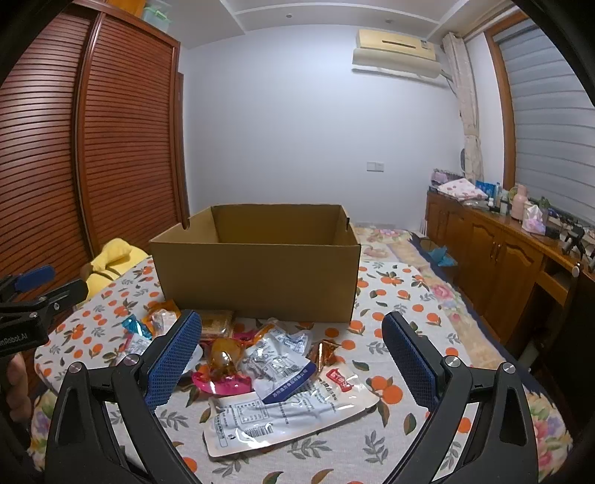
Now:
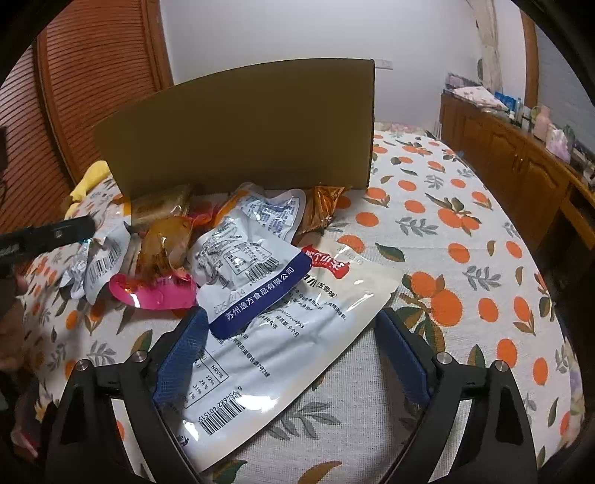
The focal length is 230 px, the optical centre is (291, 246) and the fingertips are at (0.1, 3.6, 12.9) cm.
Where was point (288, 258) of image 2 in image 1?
[304, 365]
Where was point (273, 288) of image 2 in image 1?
[297, 380]
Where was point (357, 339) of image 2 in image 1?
[341, 422]
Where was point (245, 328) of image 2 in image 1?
[285, 400]
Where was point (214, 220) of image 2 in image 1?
[253, 340]
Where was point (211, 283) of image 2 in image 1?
[260, 378]
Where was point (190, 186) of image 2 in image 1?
[231, 313]
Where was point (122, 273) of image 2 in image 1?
[199, 371]
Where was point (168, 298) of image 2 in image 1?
[233, 388]
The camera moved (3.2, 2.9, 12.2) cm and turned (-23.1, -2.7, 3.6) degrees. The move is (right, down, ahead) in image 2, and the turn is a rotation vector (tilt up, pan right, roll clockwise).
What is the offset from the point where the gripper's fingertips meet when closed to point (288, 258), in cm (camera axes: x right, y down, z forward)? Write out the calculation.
Match in image 1: (304, 365)
Lens distortion: too large to triangulate
Estimated depth ≈ 12.8 cm
Right of the camera = (x − centre x) × depth ÷ focal length = (288 − 291) × 12.8 ÷ 230 = -0.2 cm
Down from the camera = (y − centre y) × depth ÷ focal length = (258 − 246) × 12.8 ÷ 230 = 0.7 cm
Offset = (right, down, depth) − fingertips = (-0.2, 0.7, 12.8) − (0.1, 3.6, 12.9) = (-0.3, -2.9, -0.1) cm
Between the fingers? no
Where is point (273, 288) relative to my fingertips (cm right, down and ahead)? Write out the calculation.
Match in image 1: (297, 380)
Lens distortion: too large to triangulate
Estimated depth ≈ 12.1 cm
Right of the camera = (x − centre x) × depth ÷ focal length = (273 − 291) × 12.1 ÷ 230 = -0.9 cm
Down from the camera = (y − centre y) × depth ÷ focal length = (288 − 246) × 12.1 ÷ 230 = 2.2 cm
Offset = (right, down, depth) − fingertips = (-0.9, 2.2, 12.1) − (0.1, 3.6, 12.9) = (-1.0, -1.4, -0.8) cm
Between the fingers? maybe
